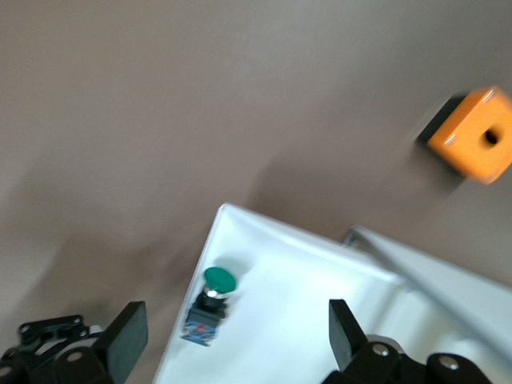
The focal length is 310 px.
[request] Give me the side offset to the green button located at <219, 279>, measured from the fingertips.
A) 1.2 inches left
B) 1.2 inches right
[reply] A
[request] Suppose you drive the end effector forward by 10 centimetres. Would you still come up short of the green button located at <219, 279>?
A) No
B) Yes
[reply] B
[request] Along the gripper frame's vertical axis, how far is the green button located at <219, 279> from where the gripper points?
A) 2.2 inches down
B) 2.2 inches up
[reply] A
